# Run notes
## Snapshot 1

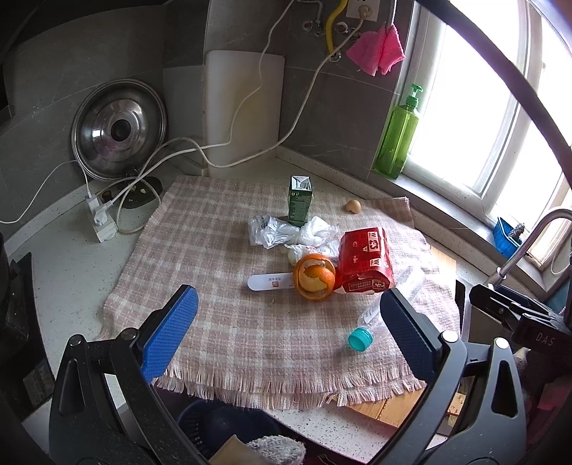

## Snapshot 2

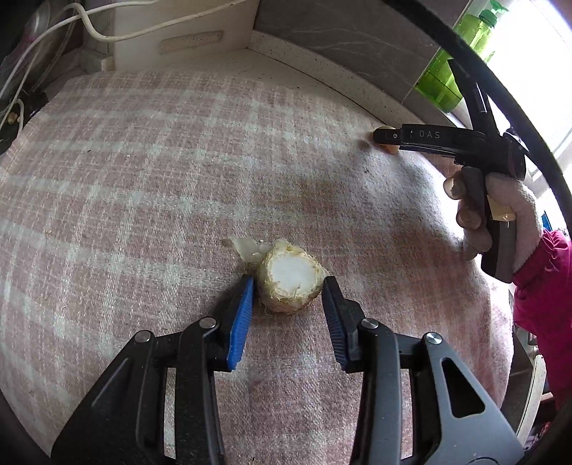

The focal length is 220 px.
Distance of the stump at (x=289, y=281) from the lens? 11.2 cm.
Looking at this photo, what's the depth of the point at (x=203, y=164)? 15.5 cm.
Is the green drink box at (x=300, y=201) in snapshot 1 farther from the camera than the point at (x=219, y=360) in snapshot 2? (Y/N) Y.
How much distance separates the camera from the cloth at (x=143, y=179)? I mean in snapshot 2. 13.3 cm.
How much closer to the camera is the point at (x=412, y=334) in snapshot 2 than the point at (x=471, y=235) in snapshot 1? 33.6 cm.
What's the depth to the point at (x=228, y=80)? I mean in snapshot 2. 21.8 cm.
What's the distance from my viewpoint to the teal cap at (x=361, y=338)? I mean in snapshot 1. 25.1 cm.
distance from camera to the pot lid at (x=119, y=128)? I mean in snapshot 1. 42.2 cm.
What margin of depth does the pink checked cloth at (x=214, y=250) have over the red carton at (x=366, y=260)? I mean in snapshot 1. 7.1 cm.
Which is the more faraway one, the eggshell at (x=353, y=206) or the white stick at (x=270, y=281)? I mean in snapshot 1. The eggshell.
